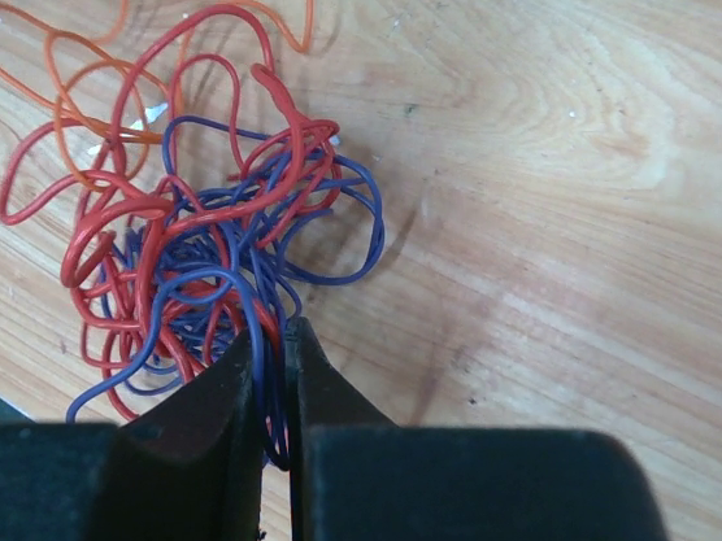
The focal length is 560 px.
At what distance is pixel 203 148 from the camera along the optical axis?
18.1 cm

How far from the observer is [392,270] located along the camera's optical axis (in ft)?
0.57

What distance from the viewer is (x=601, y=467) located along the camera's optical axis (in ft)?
0.11

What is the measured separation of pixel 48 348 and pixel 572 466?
202mm

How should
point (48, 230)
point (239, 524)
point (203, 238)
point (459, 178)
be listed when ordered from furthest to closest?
point (48, 230)
point (459, 178)
point (203, 238)
point (239, 524)

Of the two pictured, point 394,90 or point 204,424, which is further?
point 394,90

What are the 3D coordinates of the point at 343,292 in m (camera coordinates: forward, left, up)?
(0.175, 0.006, -0.007)

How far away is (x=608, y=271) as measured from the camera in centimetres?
16.5

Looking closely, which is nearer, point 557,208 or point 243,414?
point 243,414

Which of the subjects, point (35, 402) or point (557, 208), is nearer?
point (557, 208)

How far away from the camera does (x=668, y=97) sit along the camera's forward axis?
0.530 feet

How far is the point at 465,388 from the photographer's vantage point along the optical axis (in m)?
0.17

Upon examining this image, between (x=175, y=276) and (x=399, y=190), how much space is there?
72mm

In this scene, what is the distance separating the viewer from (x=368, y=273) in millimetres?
174

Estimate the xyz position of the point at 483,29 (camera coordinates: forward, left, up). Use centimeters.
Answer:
(16.8, -3.6, 7.2)

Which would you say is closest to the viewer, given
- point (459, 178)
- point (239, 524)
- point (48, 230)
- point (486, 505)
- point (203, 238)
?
point (486, 505)

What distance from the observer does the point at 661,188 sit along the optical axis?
16.2 centimetres

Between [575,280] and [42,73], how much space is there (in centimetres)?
19.3

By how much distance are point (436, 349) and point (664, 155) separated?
8.3 centimetres

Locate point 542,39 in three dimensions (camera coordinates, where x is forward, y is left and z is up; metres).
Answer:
(0.166, -0.052, 0.067)

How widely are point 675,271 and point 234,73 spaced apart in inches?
5.67

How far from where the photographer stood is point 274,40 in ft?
0.58

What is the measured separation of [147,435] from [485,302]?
0.12 metres
